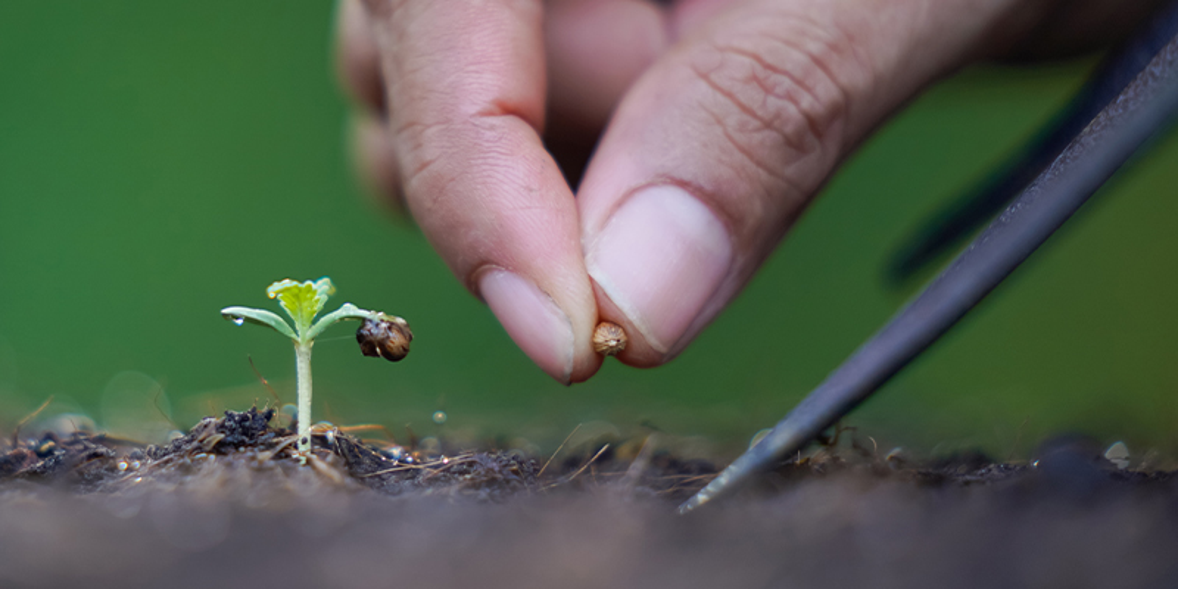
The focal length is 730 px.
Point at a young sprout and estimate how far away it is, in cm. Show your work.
Location: (309, 329)
Edge pixels: (221, 311), (408, 351)
Apparent span = √((408 − 221)² + (351 − 311)²) = 191 px
Physical span ≈ 2.2 cm
Distance from the camera = focal length × physical span / apparent span = 730 × 2.2 / 191 = 8.4 cm
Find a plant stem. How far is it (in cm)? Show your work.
Location: (304, 393)
Edge pixels: (302, 343), (305, 452)
Apparent span = √((305 − 302)² + (452 − 343)²) = 109 px
Physical span ≈ 1.2 cm
Distance from the camera = focal length × physical span / apparent span = 730 × 1.2 / 109 = 8.0 cm
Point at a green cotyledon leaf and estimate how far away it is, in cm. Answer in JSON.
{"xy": [258, 318], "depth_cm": 8.3}
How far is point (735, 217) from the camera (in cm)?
10.8
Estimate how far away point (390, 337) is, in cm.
8.5
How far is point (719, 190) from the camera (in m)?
0.106
